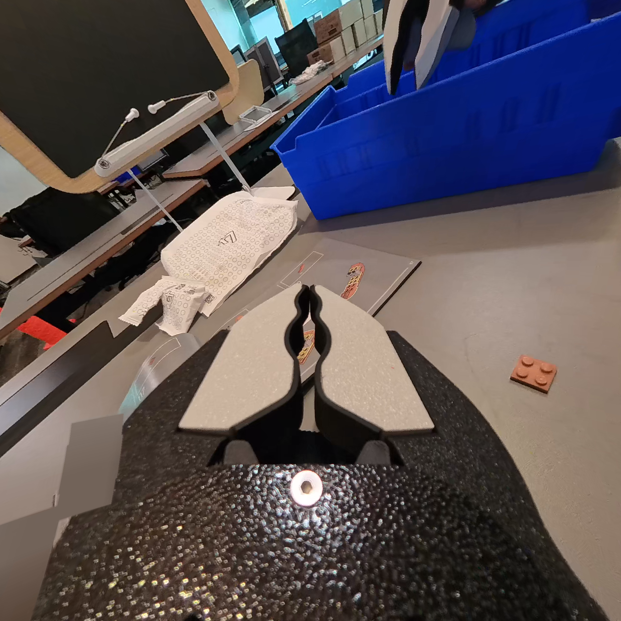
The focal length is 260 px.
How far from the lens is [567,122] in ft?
0.643

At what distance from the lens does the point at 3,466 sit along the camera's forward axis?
276 mm

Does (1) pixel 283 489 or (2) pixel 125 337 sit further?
(2) pixel 125 337

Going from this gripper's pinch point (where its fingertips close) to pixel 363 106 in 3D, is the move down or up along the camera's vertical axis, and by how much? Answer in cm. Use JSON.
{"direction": "up", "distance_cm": 29.4}

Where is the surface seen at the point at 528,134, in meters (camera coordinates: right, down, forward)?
(0.175, -0.141, 0.209)

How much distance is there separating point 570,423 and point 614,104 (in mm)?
224

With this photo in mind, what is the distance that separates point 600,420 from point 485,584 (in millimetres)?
135

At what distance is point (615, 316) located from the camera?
14.4cm

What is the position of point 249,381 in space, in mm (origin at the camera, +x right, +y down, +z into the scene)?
(-17, 20, 74)

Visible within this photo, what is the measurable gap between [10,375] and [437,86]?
400.7cm

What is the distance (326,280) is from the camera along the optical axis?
260mm

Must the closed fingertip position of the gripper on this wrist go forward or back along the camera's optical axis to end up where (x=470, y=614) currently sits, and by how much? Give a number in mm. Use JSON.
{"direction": "back", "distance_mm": 106}

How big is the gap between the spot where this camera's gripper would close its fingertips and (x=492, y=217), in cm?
19.5

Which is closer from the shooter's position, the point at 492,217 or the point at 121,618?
the point at 121,618

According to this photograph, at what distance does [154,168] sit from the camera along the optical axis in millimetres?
2057

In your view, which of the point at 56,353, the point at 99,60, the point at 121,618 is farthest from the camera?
the point at 56,353

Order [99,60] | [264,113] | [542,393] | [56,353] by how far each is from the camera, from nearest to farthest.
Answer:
1. [542,393]
2. [99,60]
3. [56,353]
4. [264,113]

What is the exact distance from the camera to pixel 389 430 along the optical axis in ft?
0.205

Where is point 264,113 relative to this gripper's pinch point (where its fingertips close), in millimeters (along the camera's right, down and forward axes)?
(-301, -1271, 1550)

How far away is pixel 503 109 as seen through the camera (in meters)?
0.199

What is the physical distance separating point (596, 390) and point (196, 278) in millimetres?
371

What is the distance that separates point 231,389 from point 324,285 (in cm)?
19.4

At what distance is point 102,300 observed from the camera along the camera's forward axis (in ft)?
9.553

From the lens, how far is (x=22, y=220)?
2052 millimetres

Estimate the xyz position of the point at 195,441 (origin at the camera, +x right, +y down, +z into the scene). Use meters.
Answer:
(-0.027, 0.030, 0.060)

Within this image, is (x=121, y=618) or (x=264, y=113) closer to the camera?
(x=121, y=618)

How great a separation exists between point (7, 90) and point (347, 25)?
2.777m
